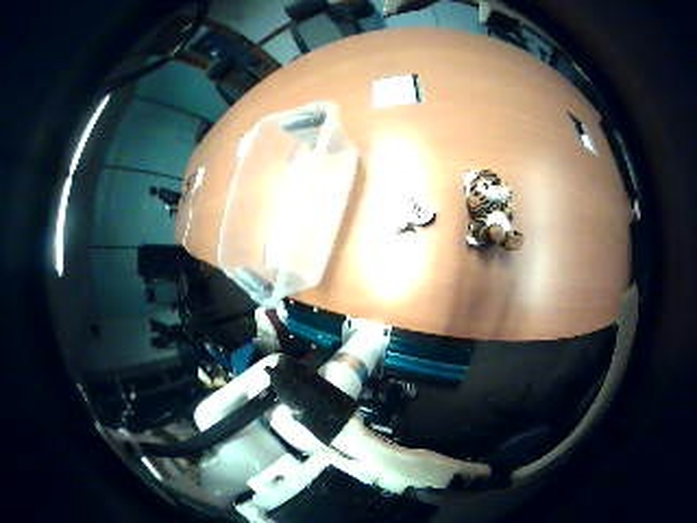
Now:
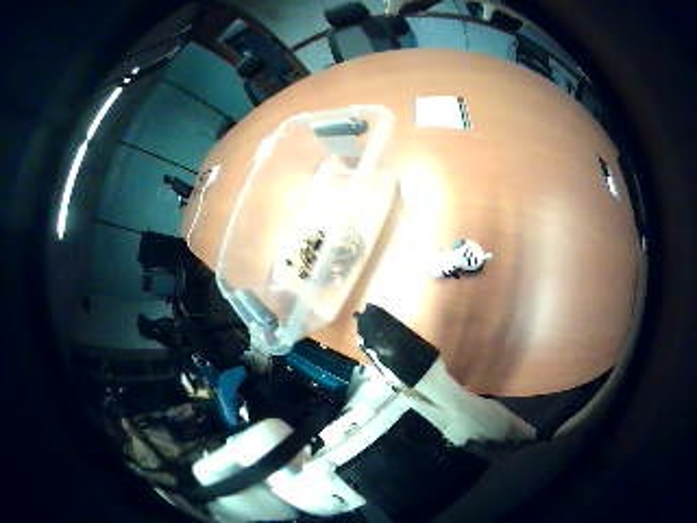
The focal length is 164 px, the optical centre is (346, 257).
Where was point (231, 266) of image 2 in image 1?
[230, 252]
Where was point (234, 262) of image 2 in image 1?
[231, 249]
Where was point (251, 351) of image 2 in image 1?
[259, 338]
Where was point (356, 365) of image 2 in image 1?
[344, 319]
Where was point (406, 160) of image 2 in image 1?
[366, 139]
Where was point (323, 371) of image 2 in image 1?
[318, 332]
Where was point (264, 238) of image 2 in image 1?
[254, 224]
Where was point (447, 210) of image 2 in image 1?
[403, 177]
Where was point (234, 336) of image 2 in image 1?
[242, 324]
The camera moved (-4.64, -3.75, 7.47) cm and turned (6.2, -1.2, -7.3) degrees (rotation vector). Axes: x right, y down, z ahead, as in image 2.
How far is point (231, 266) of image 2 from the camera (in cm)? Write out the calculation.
In image 1: (230, 252)
Lens distortion: too large to triangulate
Estimated depth ≈ 37.2 cm
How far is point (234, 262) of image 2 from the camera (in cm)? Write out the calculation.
In image 1: (231, 249)
Lens distortion: too large to triangulate
Estimated depth ≈ 37.4 cm
